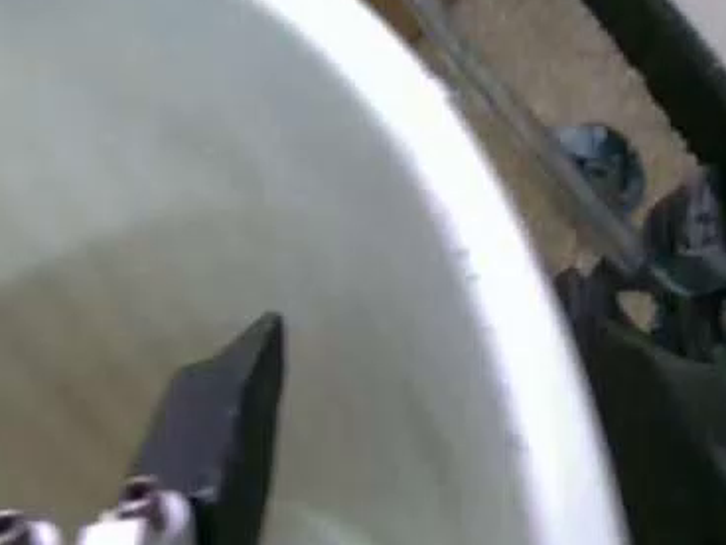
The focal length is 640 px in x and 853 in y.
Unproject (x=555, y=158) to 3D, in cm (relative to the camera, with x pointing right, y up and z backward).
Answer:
(12.0, 5.2, -40.7)

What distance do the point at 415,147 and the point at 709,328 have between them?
12.59 inches

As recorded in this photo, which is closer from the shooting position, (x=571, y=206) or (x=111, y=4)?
(x=111, y=4)

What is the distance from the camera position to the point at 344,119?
0.121 metres

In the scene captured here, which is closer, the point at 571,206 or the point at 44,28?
the point at 44,28

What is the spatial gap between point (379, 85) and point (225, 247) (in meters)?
0.082

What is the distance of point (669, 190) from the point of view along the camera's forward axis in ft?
1.321

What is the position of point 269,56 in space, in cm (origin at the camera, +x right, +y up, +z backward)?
(-1.8, 3.1, -12.9)

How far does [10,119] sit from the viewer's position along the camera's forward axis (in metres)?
0.171

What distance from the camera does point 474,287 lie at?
94 mm

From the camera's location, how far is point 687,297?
1.217 ft

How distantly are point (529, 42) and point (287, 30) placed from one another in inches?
15.20

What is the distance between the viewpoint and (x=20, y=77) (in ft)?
0.537

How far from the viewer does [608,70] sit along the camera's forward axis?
1.469 feet

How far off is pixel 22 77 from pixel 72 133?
1.5 centimetres

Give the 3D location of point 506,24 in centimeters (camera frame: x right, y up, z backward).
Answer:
(10.4, 13.5, -48.5)

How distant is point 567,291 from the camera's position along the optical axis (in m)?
0.385

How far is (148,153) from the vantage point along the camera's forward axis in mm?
169

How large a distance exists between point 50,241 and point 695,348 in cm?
32.8
